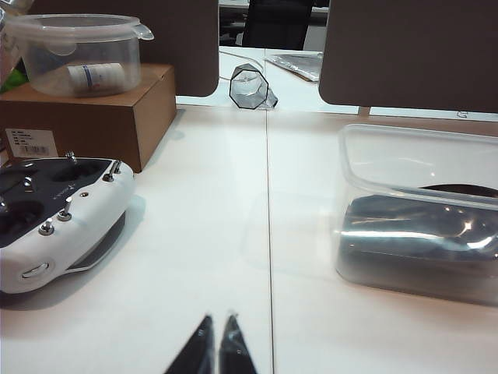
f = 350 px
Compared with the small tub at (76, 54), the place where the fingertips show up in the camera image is lower.
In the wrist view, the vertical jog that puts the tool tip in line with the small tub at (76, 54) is 1.5 centimeters up.
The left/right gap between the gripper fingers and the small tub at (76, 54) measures 19.9 centimeters left.
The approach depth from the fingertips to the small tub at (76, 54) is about 36.3 centimeters.
